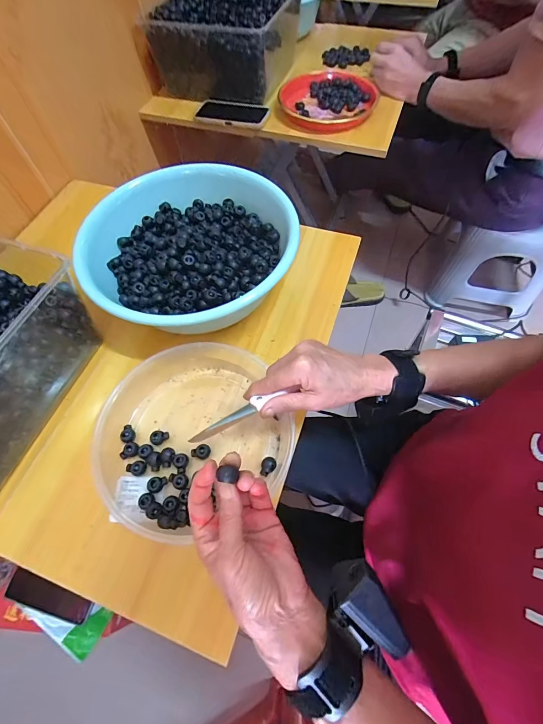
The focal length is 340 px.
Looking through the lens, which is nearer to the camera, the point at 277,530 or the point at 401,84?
the point at 277,530

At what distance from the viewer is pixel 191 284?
1.468 ft

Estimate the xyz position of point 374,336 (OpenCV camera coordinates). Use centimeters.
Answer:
(33.0, -8.0, 107.3)

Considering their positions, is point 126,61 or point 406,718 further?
point 126,61

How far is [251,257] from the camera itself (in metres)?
0.478

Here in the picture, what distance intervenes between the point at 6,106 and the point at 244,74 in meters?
0.443

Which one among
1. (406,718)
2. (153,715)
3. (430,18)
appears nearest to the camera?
(406,718)

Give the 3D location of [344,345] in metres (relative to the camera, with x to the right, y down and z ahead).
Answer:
(0.230, -0.051, 1.055)

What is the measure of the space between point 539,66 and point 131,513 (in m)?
0.923

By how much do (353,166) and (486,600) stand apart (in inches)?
47.16

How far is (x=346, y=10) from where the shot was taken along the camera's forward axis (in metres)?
1.054

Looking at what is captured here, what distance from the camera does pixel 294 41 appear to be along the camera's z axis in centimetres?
84.7

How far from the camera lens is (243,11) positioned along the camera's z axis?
2.382 ft

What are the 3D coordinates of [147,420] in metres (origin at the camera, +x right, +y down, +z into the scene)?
(-0.159, 0.075, 0.427)

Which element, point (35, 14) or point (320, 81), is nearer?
point (35, 14)

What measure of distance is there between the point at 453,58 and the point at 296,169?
2.169 ft

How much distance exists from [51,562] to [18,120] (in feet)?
2.221

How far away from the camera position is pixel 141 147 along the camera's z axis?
32.26 inches

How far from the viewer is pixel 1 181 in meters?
0.562

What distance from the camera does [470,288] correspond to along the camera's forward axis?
100.5 centimetres

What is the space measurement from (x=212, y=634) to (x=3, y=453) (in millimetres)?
299

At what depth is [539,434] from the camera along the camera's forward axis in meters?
0.205

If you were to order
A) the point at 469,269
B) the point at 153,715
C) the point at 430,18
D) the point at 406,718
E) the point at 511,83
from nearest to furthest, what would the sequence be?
1. the point at 406,718
2. the point at 511,83
3. the point at 153,715
4. the point at 469,269
5. the point at 430,18
